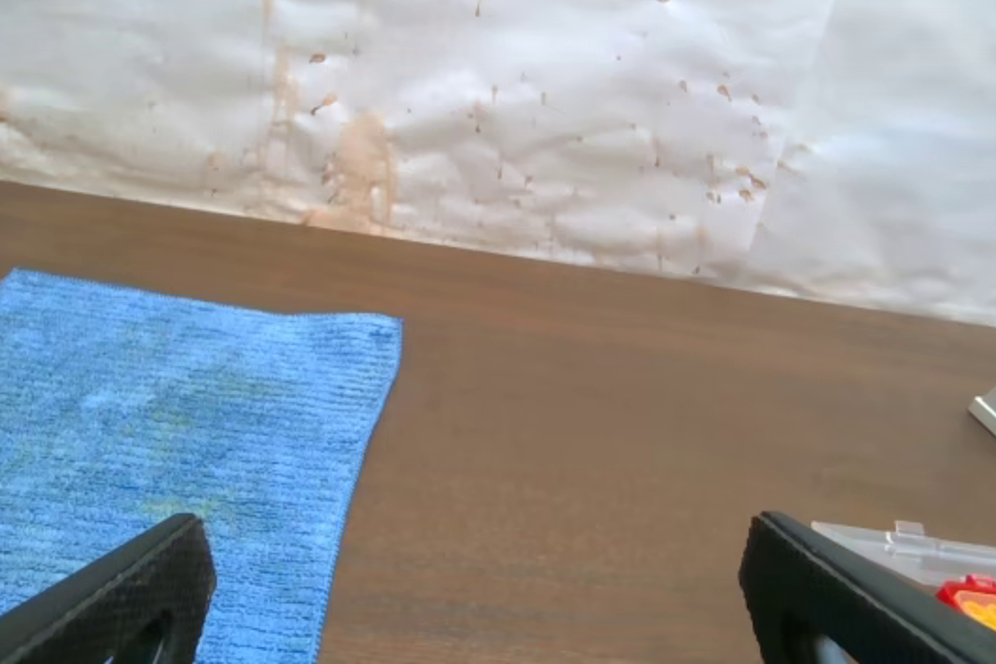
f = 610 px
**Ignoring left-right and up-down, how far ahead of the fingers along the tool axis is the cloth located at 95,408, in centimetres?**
19.8 cm in the pointing direction.

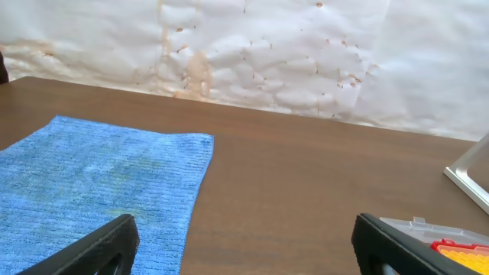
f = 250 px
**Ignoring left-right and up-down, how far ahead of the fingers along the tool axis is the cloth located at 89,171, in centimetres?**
19.8 cm in the pointing direction.

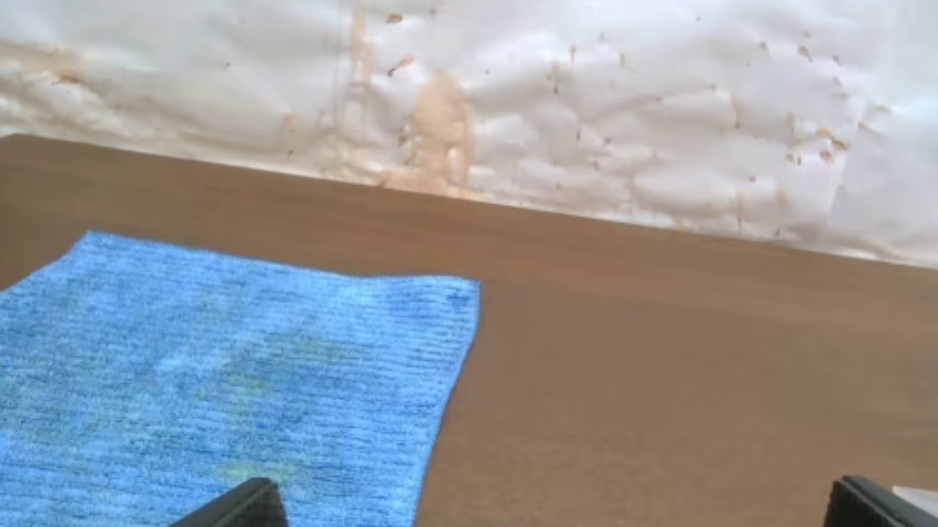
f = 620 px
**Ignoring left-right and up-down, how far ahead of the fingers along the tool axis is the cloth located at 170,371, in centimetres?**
19.8 cm in the pointing direction.

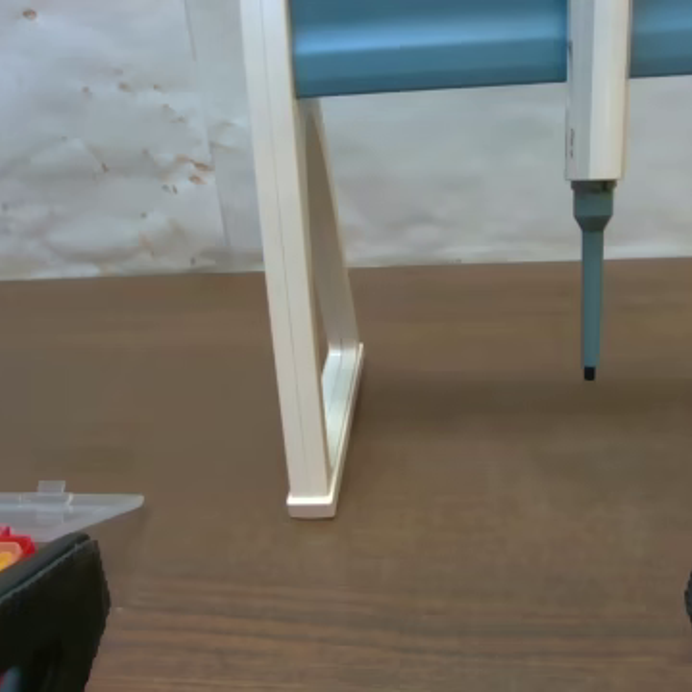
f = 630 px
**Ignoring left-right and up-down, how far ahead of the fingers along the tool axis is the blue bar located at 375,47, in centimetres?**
23.5 cm in the pointing direction.

